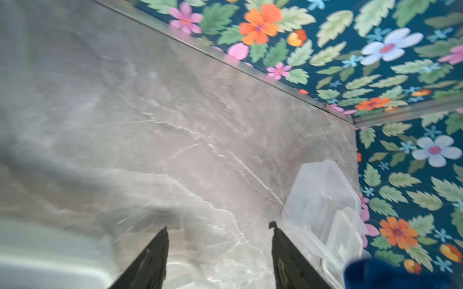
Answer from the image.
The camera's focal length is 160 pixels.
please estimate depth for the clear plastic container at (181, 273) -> 25.0 cm
